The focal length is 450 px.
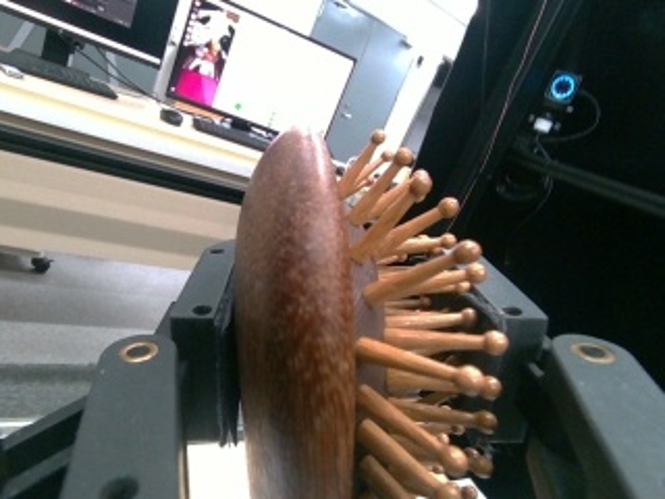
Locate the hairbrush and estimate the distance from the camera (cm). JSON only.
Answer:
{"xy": [291, 344], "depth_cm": 6.9}

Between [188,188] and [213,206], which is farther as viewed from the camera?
[213,206]

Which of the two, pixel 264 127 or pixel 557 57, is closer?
pixel 557 57

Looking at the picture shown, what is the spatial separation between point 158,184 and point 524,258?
41.64 inches

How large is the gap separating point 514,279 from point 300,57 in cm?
103.0

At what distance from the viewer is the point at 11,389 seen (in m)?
1.119

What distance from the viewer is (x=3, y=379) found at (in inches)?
44.32

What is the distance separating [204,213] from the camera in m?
1.336

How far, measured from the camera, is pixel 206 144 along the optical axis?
1.242 m

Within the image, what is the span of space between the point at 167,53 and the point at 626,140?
1.358 m

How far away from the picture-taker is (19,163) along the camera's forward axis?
3.398 ft

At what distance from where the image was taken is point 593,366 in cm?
7.5

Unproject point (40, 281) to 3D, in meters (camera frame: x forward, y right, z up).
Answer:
(1.544, -1.063, -0.118)

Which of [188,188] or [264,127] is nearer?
[188,188]

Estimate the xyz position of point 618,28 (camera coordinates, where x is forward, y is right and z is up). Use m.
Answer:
(1.241, 0.741, 0.578)

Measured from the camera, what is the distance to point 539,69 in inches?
49.55

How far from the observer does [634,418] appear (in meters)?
0.064

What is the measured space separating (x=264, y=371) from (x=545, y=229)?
141.4 centimetres
